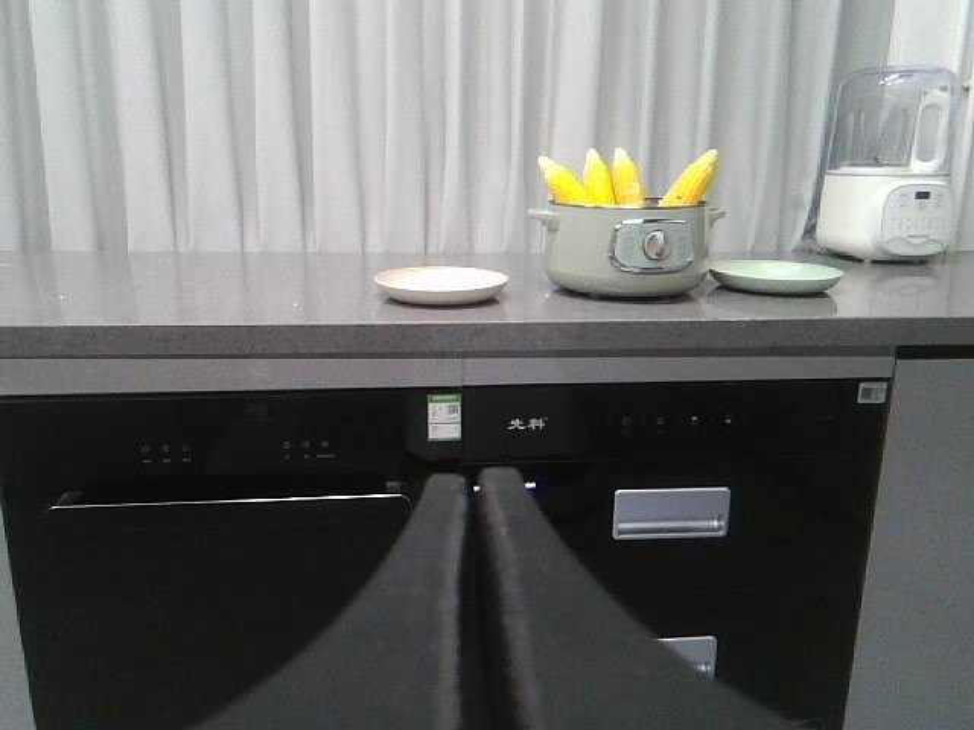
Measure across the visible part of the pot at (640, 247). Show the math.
True size ≈ 22.8 cm
Opposite edges: (547, 247), (708, 247)
Apparent size = 708 − 547 = 161 px
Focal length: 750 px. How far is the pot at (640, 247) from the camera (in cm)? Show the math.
Depth = focal length × true size / apparent size = 750 × 22.8 / 161 = 106.2 cm
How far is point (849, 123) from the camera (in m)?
1.540
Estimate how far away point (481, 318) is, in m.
0.968
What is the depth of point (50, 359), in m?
0.915
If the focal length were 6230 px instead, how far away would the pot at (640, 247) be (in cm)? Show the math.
Depth = focal length × true size / apparent size = 6230 × 22.8 / 161 = 882.3 cm
